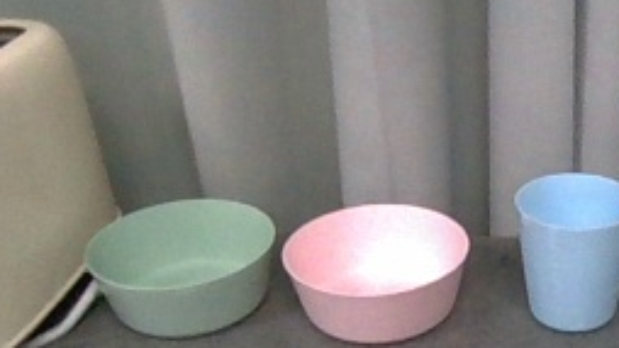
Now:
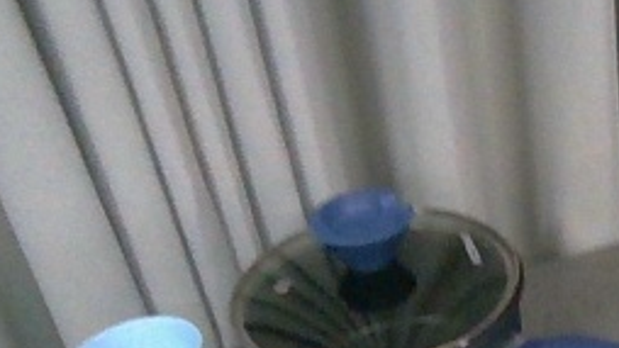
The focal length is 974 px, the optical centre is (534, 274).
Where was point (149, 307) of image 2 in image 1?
[575, 177]
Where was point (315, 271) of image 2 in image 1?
out of view
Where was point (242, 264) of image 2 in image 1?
out of view
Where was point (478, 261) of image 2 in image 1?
out of view
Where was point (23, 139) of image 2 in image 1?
out of view
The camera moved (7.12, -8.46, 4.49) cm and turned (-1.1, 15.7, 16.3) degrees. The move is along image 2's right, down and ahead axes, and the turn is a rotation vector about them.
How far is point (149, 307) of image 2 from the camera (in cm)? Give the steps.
Match in image 1: (575, 177)
Lens distortion: small
Corrected for the turn = (575, 177) rotated by (1.1, -15.7, -16.3) degrees = (274, 186)
Shift in x = 274 - 149 = 125 px
Pixels from centre = 274 - 534 = -260 px
Depth = (focal length * move right - pixels from centre * move ahead) / shift = (974 * 7.12 - (-260) * 4.49) / 125 = (6934.88 - (-1167.4)) / 125 = 8102.28 / 125 = 64.8 cm
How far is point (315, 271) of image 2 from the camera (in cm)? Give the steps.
Match in image 1: out of view, so can't triangulate
Depth by eye: about 58.5 cm
